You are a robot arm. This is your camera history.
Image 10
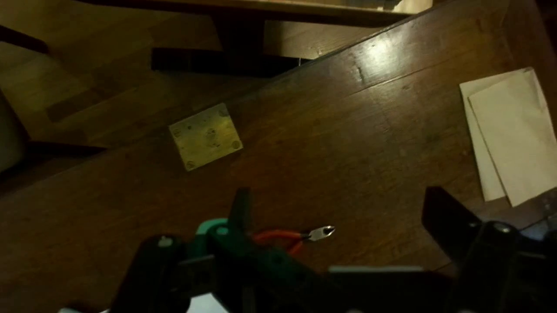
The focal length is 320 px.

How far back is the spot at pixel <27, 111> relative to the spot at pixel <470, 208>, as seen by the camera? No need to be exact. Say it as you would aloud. seventy centimetres
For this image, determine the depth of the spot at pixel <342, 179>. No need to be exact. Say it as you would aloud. forty-five centimetres
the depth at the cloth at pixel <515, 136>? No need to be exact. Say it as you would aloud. forty-six centimetres
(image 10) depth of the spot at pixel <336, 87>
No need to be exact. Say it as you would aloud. forty-four centimetres
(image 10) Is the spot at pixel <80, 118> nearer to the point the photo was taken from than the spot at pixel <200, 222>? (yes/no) no
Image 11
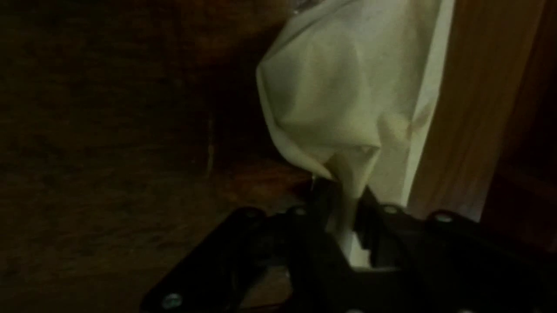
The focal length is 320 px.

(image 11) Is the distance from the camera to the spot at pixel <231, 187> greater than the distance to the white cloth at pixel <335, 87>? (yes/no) yes
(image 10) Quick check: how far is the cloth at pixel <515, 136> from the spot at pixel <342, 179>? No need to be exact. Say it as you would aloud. twenty-six centimetres
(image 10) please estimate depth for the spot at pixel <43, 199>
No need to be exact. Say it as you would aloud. forty-two centimetres
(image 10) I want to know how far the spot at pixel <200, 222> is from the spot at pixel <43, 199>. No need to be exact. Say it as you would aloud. twenty-one centimetres
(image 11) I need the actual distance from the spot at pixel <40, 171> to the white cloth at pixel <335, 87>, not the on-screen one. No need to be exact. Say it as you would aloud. fourteen centimetres
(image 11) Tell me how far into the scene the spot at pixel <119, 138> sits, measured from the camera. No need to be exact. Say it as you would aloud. fifteen centimetres
